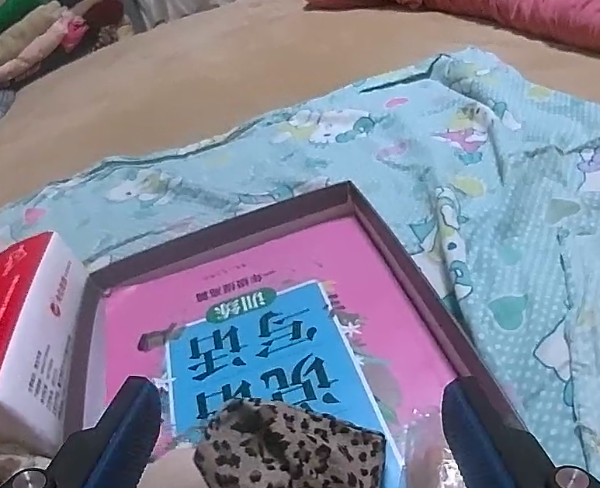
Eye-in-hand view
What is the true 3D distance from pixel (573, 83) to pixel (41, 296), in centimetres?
about 58.6 centimeters
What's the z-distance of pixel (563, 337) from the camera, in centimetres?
about 23.7 centimeters
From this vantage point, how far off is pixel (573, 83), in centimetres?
about 48.5 centimeters
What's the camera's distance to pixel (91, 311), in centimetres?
about 33.3 centimeters
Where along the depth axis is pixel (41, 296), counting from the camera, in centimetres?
about 29.1 centimeters
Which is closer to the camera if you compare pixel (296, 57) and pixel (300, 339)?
pixel (300, 339)
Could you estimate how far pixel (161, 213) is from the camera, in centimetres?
about 48.1 centimeters
